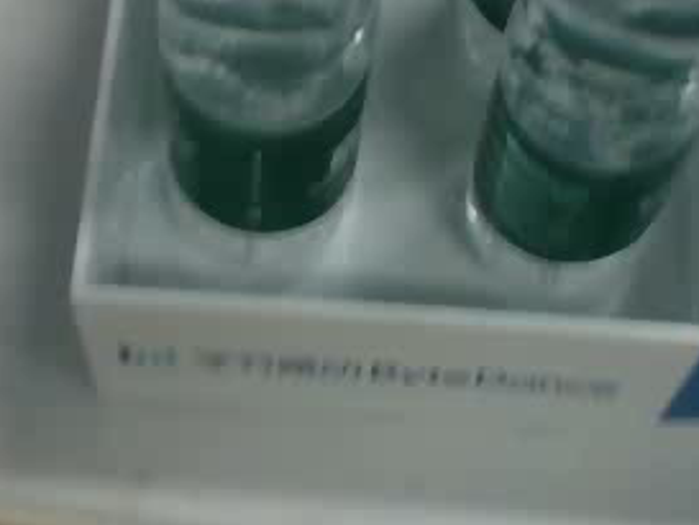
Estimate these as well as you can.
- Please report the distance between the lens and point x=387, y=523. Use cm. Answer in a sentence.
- The depth of point x=387, y=523 is 48.5 centimeters.
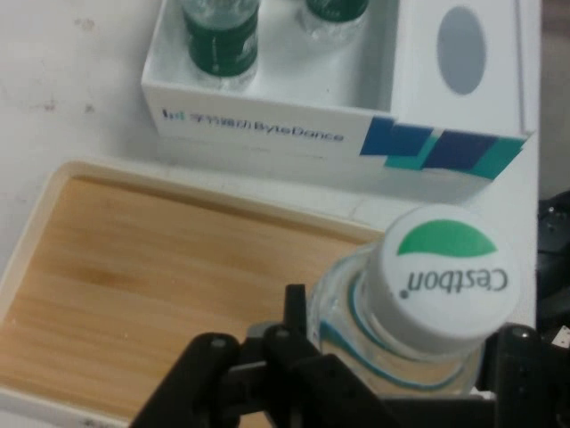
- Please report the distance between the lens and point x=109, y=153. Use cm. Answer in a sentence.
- The depth of point x=109, y=153 is 47.7 centimeters.
